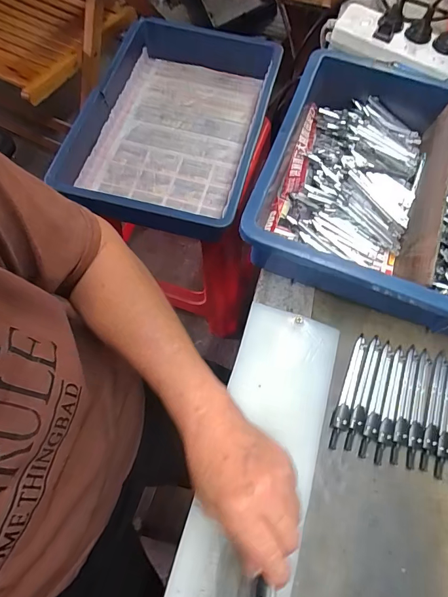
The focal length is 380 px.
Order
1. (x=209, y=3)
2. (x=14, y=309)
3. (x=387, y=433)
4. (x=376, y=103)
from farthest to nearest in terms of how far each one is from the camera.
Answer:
(x=209, y=3) > (x=376, y=103) > (x=387, y=433) > (x=14, y=309)

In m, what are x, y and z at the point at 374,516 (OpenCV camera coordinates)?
(0.130, 0.189, 0.327)

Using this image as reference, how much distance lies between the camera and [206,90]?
0.73 meters

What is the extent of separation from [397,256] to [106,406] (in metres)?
0.34

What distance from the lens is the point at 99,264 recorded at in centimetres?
31.7

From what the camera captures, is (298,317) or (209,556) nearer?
(209,556)

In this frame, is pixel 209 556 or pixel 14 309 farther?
pixel 209 556

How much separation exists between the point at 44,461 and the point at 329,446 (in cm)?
23.7

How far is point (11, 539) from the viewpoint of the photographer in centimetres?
24.0

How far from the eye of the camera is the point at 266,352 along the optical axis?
0.37 metres

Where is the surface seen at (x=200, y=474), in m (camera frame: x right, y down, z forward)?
(-0.017, 0.126, 0.271)

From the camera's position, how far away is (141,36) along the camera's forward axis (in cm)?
69.9

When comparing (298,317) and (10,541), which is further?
(298,317)

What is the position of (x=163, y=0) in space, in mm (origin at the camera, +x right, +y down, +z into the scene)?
(-220, -1080, 1375)

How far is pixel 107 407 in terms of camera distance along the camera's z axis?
0.35m

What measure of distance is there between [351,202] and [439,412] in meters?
0.23

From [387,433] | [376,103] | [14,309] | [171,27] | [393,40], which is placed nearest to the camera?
[14,309]

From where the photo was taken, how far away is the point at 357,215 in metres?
0.42

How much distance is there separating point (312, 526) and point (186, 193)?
501 millimetres

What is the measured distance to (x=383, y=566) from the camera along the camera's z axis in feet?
1.03

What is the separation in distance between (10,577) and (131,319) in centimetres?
18.8

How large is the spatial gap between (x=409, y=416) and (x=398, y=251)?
175 mm

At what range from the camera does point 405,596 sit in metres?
0.31
